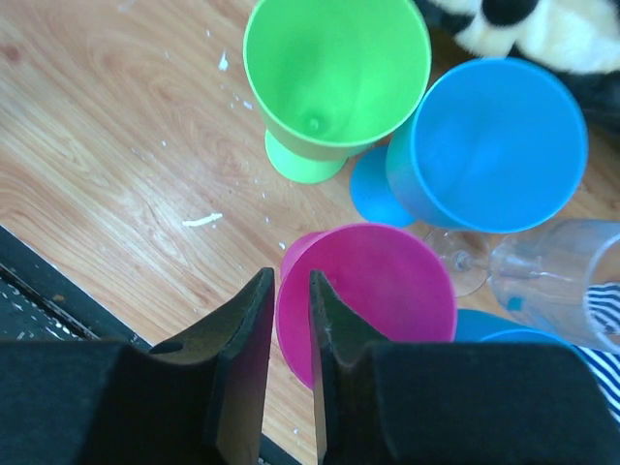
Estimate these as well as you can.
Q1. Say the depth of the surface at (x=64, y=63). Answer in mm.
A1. The camera is 315 millimetres from the surface at (x=64, y=63).

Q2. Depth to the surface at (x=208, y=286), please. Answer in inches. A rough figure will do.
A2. Approximately 13 inches.

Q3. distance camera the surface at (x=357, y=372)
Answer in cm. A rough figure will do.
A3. The surface at (x=357, y=372) sits about 4 centimetres away.

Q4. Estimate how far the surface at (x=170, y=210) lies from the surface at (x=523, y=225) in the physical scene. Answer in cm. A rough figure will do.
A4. Looks like 26 centimetres.

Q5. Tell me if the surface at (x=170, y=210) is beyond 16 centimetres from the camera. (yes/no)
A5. Yes

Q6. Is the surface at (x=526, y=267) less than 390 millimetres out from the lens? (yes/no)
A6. Yes

